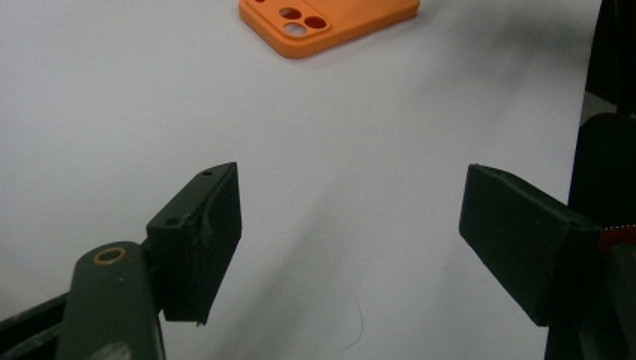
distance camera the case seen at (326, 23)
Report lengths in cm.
24.3 centimetres.
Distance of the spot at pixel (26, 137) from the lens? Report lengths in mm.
166 millimetres or so.
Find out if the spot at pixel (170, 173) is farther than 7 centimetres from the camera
yes
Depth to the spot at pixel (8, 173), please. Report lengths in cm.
Somewhere near 15.4 centimetres.
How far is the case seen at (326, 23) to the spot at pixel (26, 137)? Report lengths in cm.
approx 19.9 centimetres
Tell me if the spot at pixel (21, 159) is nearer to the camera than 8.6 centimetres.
no
